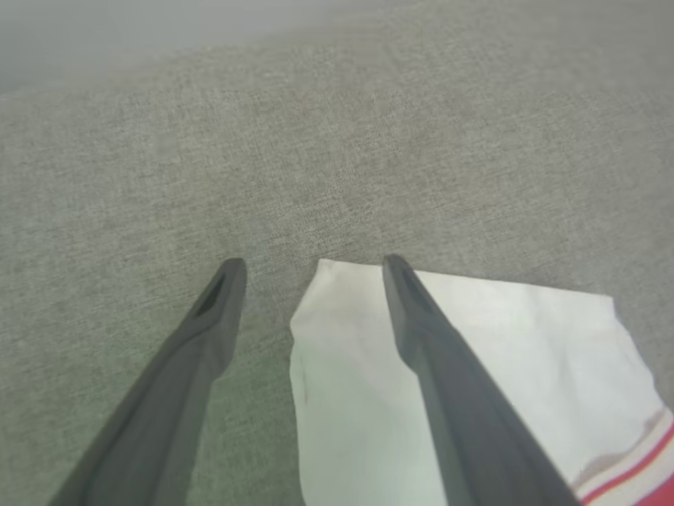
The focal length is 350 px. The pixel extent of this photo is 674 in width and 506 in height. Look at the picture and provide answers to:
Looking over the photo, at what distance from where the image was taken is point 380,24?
17.0 cm

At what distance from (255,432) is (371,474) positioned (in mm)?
45

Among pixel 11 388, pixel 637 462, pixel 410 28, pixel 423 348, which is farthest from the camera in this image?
pixel 410 28

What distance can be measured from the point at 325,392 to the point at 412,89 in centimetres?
14.0

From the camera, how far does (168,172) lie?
0.139 meters

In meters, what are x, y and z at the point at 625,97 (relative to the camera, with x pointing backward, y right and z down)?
(-0.178, 0.155, -0.083)

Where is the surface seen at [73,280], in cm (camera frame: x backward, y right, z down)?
(-12.6, -9.9, 1.0)

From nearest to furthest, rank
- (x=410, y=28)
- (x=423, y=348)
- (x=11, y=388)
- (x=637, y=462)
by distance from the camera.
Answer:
(x=423, y=348) → (x=11, y=388) → (x=637, y=462) → (x=410, y=28)

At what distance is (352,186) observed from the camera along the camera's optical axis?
0.147 metres

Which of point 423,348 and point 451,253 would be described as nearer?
point 423,348

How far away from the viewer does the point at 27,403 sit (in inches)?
4.60

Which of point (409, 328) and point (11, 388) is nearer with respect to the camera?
point (409, 328)

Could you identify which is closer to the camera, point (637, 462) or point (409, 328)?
point (409, 328)

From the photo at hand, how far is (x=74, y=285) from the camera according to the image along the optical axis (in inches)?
4.96

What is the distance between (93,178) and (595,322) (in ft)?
0.718

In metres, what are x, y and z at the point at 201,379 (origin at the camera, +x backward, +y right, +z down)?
(-0.072, -0.029, 0.027)

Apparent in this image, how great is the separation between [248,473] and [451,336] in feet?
0.307

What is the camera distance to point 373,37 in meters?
0.168

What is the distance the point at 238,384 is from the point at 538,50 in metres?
0.218

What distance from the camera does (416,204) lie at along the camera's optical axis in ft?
0.488

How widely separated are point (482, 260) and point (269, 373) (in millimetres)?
98

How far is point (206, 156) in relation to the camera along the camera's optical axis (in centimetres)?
14.3

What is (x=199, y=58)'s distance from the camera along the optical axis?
154 millimetres
